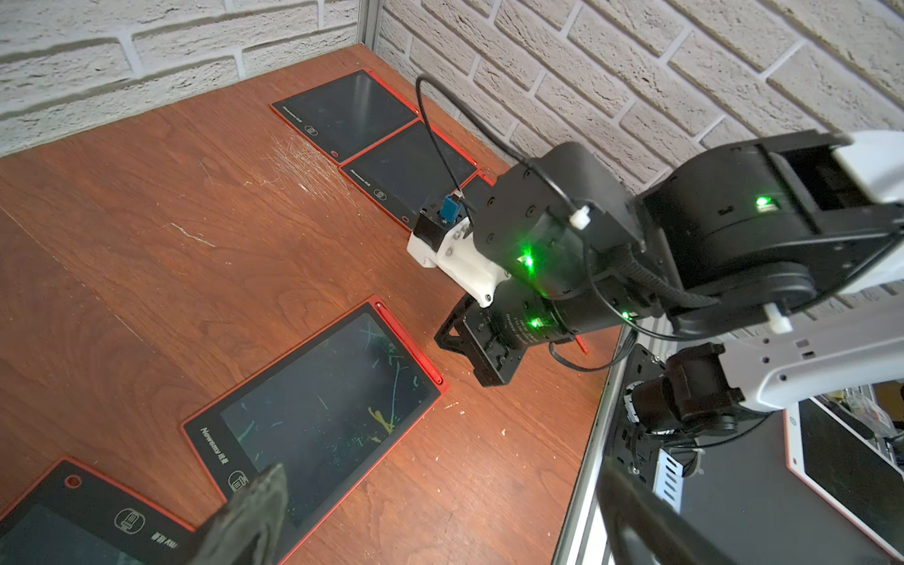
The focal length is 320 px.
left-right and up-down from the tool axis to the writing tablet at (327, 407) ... 12 centimeters to the left, 16 centimeters down
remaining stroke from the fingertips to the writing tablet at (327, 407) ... 18 centimeters
